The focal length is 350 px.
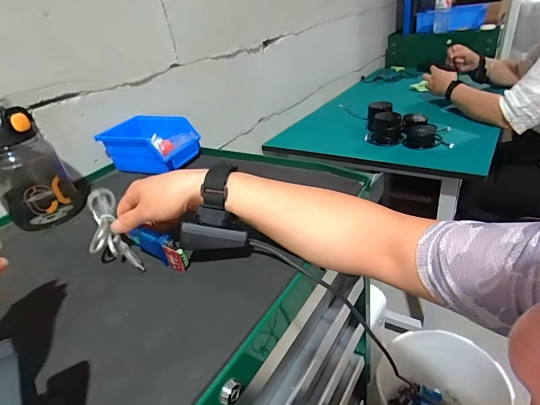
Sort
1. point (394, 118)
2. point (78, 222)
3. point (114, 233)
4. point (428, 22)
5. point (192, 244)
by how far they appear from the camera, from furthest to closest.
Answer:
point (428, 22) > point (394, 118) > point (78, 222) > point (114, 233) > point (192, 244)

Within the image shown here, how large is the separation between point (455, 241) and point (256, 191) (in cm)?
20.2

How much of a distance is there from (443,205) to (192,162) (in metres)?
0.615

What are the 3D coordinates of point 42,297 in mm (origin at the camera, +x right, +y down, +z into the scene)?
(-246, 105, 405)

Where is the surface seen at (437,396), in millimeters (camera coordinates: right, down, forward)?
(478, 554, 923)

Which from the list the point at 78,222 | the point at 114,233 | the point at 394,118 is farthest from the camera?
the point at 394,118

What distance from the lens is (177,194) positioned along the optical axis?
38.7cm

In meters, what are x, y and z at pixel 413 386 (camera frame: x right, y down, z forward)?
(0.411, 0.526, 0.934)

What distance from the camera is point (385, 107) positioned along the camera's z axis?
993mm

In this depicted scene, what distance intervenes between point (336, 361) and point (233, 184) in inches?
14.63

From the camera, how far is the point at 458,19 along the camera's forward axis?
4.849 ft

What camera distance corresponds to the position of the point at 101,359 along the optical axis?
308mm

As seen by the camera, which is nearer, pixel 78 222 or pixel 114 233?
pixel 114 233

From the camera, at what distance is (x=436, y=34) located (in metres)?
1.485

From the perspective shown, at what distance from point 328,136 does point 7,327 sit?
0.829 metres

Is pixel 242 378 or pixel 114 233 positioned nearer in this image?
pixel 242 378

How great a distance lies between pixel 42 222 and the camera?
556mm

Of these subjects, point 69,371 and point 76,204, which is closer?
point 69,371

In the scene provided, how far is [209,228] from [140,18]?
551 mm

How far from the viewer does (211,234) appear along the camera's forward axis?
1.223 feet

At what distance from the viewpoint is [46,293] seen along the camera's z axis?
408 mm

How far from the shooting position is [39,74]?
23.42 inches

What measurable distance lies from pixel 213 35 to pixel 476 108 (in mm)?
836
